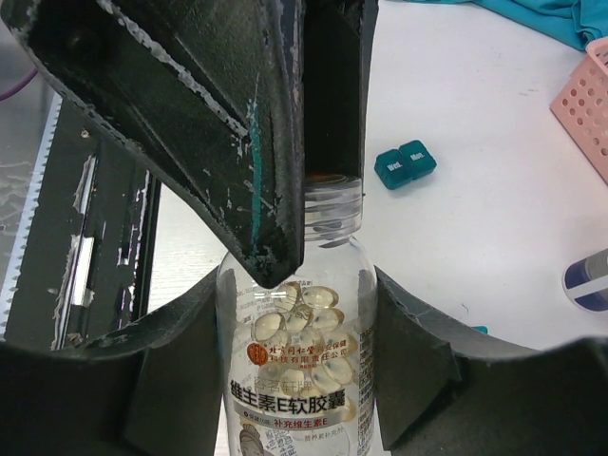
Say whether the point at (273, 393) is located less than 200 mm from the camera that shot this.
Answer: Yes.
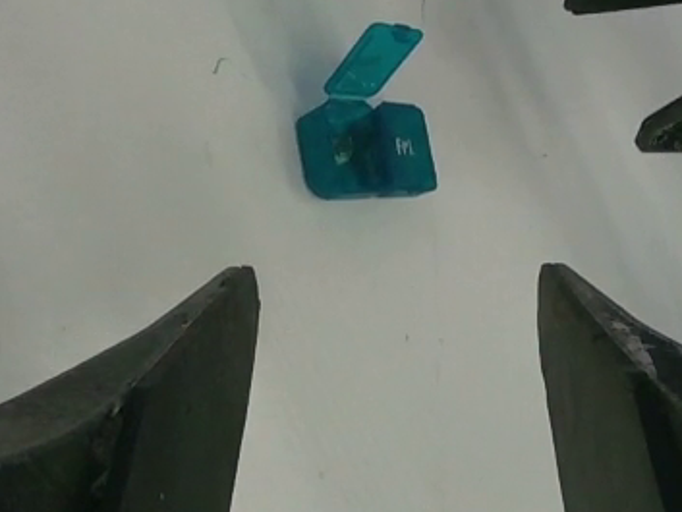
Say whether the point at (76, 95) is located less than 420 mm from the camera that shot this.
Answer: Yes.
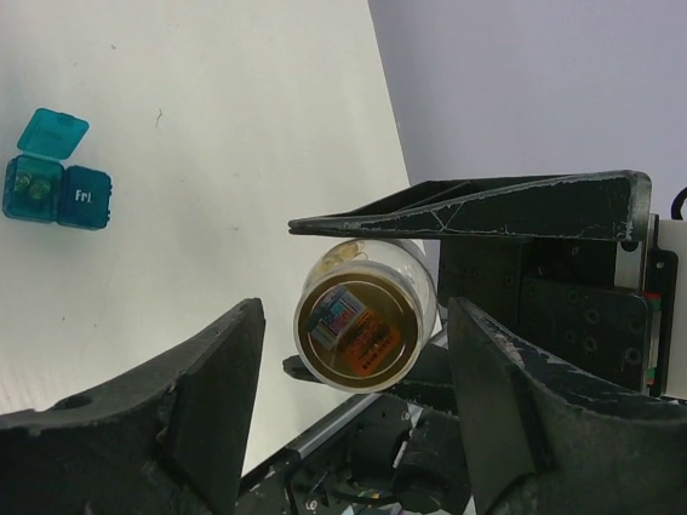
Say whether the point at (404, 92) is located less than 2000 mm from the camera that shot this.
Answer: Yes.
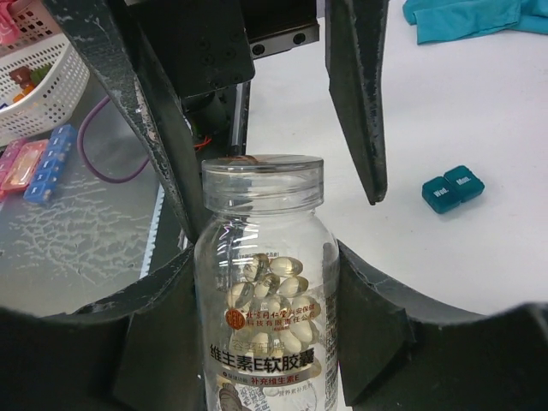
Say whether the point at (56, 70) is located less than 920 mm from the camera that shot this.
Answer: Yes.
